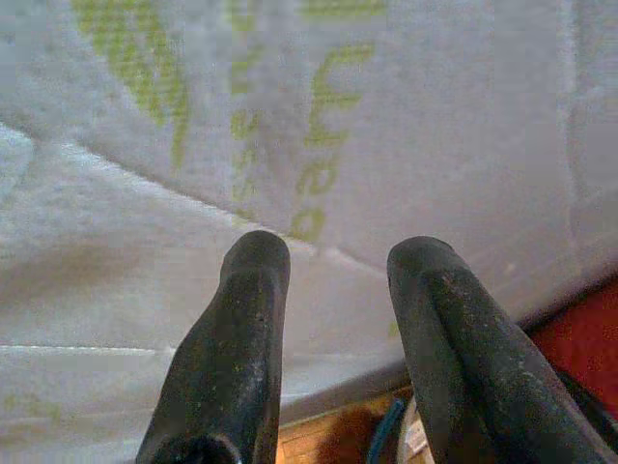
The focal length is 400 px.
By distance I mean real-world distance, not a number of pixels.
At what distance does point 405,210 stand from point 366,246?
0.080 feet

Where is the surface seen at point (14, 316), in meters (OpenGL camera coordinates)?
(-0.104, -0.030, -0.137)

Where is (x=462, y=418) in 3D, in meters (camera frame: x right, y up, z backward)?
(0.024, -0.029, -0.062)

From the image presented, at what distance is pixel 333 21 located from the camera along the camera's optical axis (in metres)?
0.090

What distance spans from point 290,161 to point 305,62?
0.108 feet

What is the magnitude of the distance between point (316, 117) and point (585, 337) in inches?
17.19

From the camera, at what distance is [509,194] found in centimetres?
18.0

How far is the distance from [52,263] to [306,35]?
0.332 ft

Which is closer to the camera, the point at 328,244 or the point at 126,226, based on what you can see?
the point at 126,226

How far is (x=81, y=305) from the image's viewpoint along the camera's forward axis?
5.70 inches

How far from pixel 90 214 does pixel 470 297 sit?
10.1 centimetres

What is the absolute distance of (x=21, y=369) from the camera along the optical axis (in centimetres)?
16.9

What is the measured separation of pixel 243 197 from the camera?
127mm

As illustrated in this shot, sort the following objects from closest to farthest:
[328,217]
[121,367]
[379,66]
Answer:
[379,66], [328,217], [121,367]

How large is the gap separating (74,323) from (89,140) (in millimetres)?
92

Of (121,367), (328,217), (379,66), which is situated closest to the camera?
(379,66)

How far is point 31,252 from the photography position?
11.5cm

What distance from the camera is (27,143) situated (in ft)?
0.291

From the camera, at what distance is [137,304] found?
6.17 inches

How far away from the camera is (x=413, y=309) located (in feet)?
0.267

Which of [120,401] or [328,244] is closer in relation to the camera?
[328,244]

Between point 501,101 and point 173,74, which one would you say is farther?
point 501,101

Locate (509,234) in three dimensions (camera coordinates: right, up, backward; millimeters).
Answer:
(110, -2, -218)
